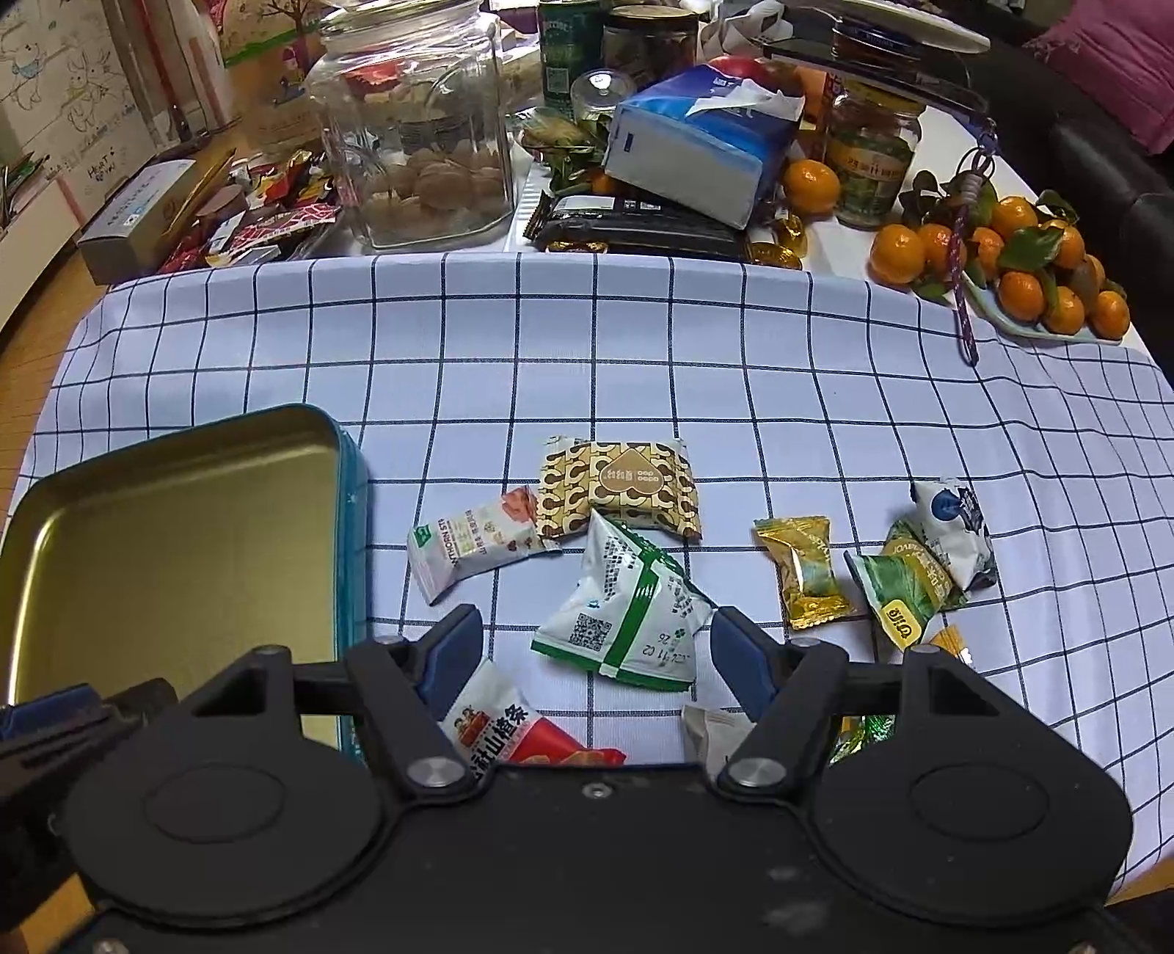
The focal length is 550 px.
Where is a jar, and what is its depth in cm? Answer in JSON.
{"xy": [874, 162], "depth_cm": 30.1}
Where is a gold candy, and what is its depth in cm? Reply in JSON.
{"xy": [800, 573], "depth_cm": 20.6}
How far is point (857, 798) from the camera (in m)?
0.05
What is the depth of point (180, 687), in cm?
19.1
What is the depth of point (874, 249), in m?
0.31
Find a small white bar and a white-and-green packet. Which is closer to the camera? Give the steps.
Small white bar: at (478, 544), depth ≈ 21.7 cm
White-and-green packet: at (624, 617), depth ≈ 18.4 cm
Comparison: 18.4 < 21.7
Closer to the camera: white-and-green packet
